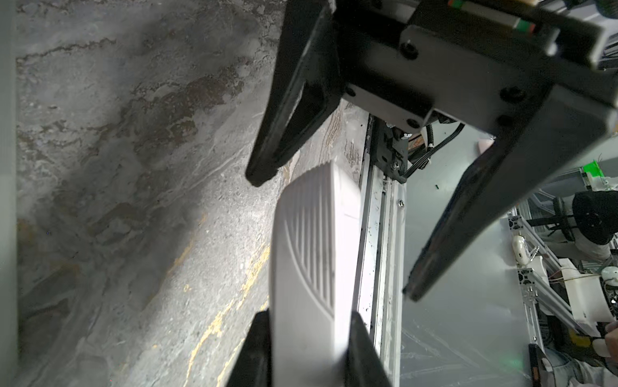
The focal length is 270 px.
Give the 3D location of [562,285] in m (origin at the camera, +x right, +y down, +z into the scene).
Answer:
(0.725, 0.244, 0.780)

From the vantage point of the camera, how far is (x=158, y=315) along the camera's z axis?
6.78 inches

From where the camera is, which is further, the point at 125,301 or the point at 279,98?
the point at 125,301

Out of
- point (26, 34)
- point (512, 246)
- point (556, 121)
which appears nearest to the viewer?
point (556, 121)

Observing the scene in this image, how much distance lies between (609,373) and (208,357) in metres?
1.076

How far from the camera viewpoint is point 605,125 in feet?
0.258

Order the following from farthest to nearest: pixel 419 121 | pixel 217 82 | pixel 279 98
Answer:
1. pixel 217 82
2. pixel 419 121
3. pixel 279 98

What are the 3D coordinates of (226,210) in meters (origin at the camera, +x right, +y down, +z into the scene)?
(-0.065, 0.012, 0.215)

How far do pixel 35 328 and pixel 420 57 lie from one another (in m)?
0.216

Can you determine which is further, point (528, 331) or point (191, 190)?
point (528, 331)

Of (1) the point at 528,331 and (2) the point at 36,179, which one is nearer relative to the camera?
(2) the point at 36,179

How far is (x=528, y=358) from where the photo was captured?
517mm

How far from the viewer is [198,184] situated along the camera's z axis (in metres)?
0.206

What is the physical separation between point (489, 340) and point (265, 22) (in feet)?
1.770

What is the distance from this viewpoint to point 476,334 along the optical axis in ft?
1.376

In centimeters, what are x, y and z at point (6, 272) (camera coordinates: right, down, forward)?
(-14.8, 3.6, 13.7)

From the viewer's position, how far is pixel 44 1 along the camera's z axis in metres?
0.170

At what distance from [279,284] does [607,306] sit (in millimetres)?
1053

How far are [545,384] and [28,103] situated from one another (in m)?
0.771

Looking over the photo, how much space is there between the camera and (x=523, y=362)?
0.499 metres

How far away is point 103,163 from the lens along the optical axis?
6.74 inches

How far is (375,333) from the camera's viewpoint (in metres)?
0.287

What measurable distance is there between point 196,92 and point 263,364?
206 mm
